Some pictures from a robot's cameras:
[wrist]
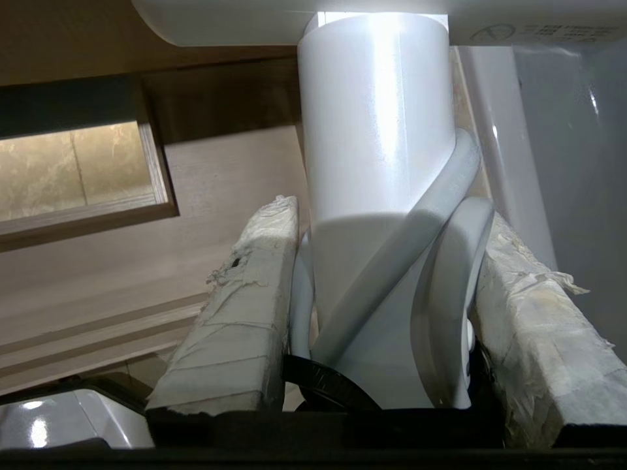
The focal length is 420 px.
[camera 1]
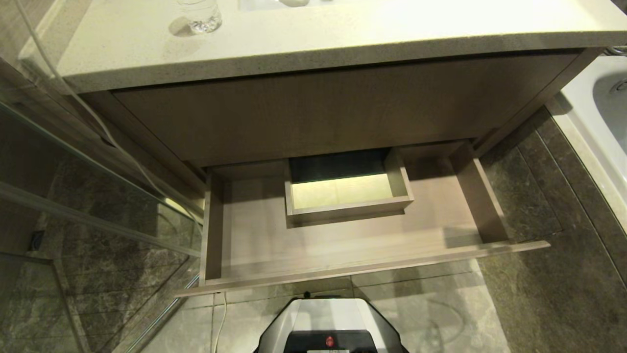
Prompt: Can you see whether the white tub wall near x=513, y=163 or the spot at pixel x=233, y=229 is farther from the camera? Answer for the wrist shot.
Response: The spot at pixel x=233, y=229.

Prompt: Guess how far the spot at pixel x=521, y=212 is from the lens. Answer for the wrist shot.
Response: Around 539 mm.

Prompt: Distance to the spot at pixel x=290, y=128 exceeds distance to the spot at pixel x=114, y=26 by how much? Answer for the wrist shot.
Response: Around 371 mm.

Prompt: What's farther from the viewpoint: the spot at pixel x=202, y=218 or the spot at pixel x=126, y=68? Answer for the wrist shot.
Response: The spot at pixel x=202, y=218.

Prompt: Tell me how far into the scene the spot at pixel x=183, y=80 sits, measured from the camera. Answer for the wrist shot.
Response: Around 772 mm.

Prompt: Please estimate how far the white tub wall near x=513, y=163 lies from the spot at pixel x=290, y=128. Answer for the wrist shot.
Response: Around 441 mm.

